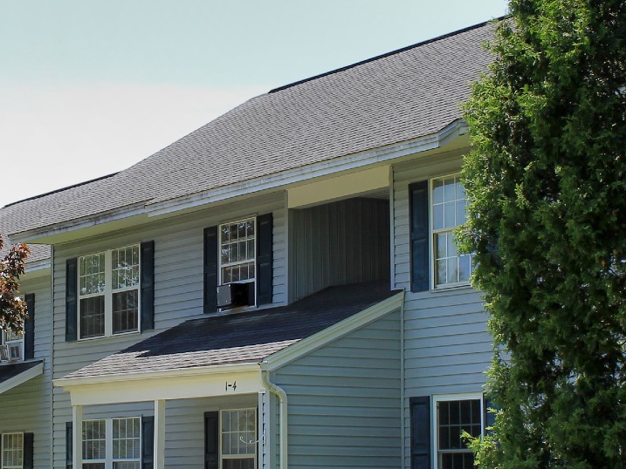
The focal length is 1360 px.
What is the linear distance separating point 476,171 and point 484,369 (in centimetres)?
532

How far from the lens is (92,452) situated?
25.0m

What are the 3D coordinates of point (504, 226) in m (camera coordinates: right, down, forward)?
(1.77, -0.08, 13.00)

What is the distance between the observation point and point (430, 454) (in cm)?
1879

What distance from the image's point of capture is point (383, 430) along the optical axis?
64.5ft

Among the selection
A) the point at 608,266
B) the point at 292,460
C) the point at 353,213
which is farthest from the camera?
the point at 353,213

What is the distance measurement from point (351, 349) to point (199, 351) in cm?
249

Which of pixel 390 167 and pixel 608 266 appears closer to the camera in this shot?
pixel 608 266

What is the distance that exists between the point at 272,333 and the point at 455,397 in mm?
2825

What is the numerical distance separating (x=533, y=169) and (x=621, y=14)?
159cm

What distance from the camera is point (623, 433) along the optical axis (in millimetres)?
11779

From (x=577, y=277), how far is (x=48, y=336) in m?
17.3

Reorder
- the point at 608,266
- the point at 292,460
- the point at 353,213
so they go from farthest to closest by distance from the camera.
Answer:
the point at 353,213 > the point at 292,460 > the point at 608,266

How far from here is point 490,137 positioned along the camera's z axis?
1341 cm

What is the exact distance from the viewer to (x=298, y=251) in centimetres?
2168

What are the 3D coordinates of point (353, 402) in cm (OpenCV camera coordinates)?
(55, 237, 1937)

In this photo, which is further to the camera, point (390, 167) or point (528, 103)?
point (390, 167)

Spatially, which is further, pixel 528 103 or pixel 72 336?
pixel 72 336

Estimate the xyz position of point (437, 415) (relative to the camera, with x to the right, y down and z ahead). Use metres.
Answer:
(1.69, 2.48, 18.92)

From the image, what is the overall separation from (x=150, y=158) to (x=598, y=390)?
16.6 metres

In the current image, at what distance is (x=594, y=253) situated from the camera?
1215 cm

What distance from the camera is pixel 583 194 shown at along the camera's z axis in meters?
12.2

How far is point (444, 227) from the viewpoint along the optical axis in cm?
1899
